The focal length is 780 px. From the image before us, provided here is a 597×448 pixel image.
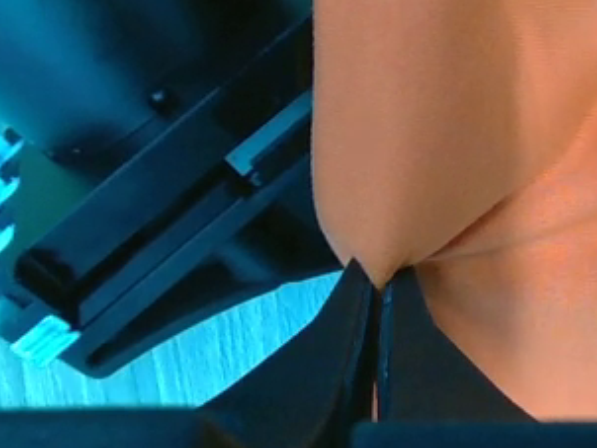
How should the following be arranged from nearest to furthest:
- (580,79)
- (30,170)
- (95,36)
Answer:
1. (95,36)
2. (30,170)
3. (580,79)

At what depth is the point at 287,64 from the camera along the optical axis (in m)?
0.134

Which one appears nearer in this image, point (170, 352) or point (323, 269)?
point (323, 269)

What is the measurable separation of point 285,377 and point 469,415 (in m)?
0.022

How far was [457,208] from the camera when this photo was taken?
0.165m

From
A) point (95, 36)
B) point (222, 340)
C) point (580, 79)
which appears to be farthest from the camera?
point (222, 340)

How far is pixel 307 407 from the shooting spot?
81 mm

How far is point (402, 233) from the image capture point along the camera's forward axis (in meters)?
0.141

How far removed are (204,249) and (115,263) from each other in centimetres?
1.6

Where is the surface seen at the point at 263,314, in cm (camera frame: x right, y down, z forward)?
(-1.0, 2.9, 25.5)

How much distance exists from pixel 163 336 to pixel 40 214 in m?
0.035

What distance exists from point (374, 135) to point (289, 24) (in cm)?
2.4

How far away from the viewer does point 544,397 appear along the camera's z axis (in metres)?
0.203

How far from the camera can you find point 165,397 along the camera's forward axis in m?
0.277

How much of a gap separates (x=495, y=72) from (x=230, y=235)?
6.8cm

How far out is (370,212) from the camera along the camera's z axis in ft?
0.451

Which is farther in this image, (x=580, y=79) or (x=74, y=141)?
(x=580, y=79)

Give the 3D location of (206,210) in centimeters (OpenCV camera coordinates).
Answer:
(-1.6, -0.3, 14.4)

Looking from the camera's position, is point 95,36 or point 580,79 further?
point 580,79

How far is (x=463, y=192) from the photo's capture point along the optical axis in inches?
6.48

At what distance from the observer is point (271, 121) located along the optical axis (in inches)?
5.46

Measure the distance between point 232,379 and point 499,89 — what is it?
0.144 meters

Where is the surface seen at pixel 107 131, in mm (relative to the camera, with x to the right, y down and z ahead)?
(-33, -16, 140)
